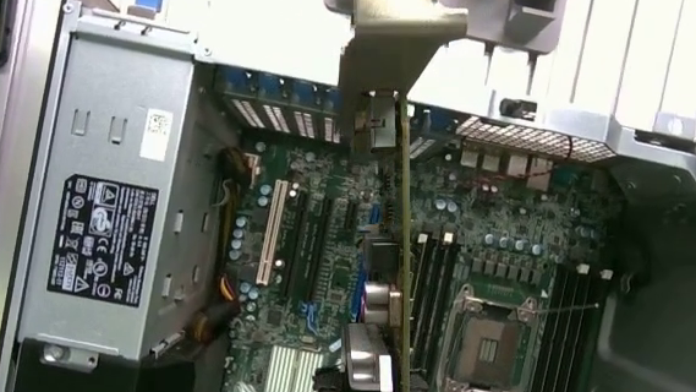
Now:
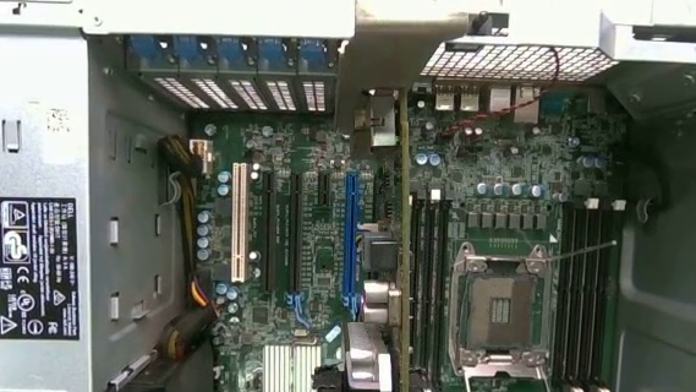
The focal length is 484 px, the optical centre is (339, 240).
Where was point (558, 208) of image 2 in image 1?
[553, 268]
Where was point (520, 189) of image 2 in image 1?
[522, 245]
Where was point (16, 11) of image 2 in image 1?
[143, 33]
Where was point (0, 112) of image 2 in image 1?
[113, 109]
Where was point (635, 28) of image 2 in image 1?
[637, 132]
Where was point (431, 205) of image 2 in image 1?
[442, 245]
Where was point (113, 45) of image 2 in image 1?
[208, 69]
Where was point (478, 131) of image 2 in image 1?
[494, 189]
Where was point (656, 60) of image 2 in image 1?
[650, 160]
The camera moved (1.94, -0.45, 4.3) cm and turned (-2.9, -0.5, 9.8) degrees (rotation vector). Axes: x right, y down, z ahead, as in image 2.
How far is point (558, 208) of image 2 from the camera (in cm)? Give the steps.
Same point in image 1: (553, 268)
Lens distortion: small
With the camera's turn undone = (553, 268) rotated by (2.9, 0.5, -9.8) degrees = (558, 206)
Shift in y = 206 - 208 = -2 px, too small to triangulate
Depth ≈ 36.4 cm
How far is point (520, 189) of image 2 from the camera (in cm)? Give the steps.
Same point in image 1: (522, 245)
Lens distortion: small
With the camera's turn undone = (522, 245) rotated by (2.9, 0.5, -9.8) degrees = (523, 189)
Shift in x = 523 - 520 = 3 px, too small to triangulate
Depth ≈ 35.7 cm
